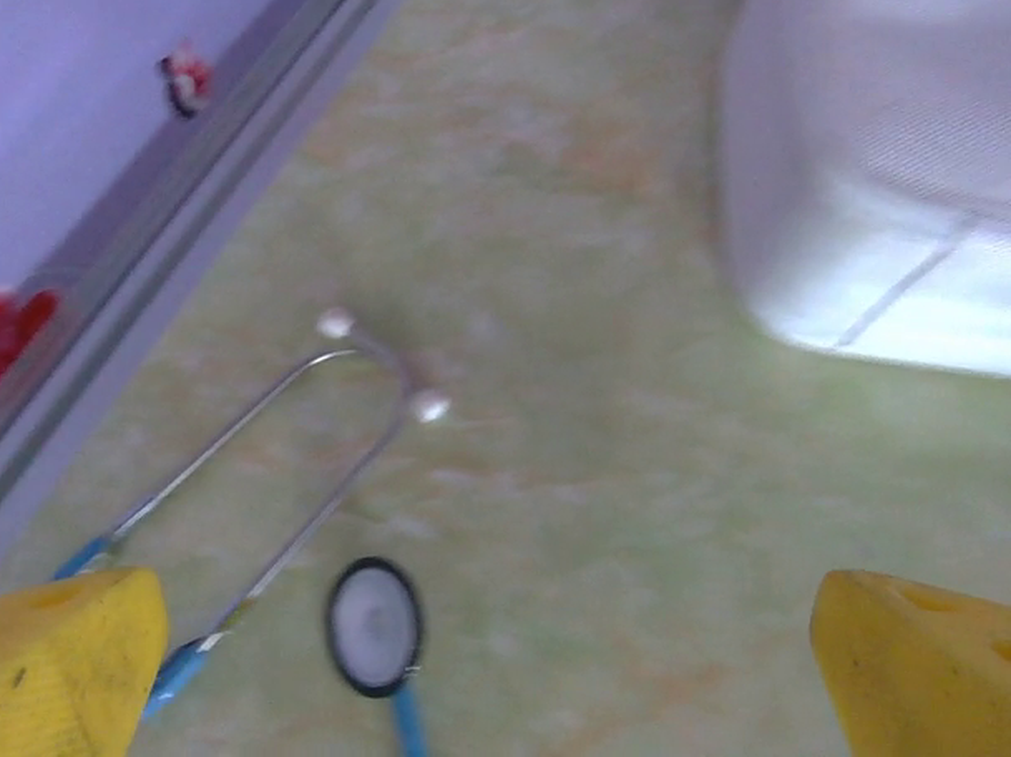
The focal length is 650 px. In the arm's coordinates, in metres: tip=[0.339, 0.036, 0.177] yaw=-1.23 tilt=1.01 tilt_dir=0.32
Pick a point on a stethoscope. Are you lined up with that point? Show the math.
Stethoscope: at (367, 625)
Where the gripper would land if lowered straight down: (469, 649)
Error right in the picture ~ -0.037 m
Error up in the picture ~ 0.007 m
Picture right, in the arm's axes = (cos(yaw), sin(yaw)) = (cos(-1.23), sin(-1.23)) = (0.334, -0.942)
Picture up, in the arm's axes = (-sin(yaw), cos(yaw)) = (0.942, 0.334)
Move = error right * picture right + error up * picture up = -0.037 * (0.334, -0.942) + 0.007 * (0.942, 0.334) = (-0.006, 0.037) m
Target = tip + move = (0.339, 0.036) + (-0.006, 0.037) = (0.333, 0.073) m
Length of the move = sqrt((-0.006)**2 + 0.037**2) = 0.037 m
Lined up (within 0.02 m)? 0.037 >= 0.02, so no
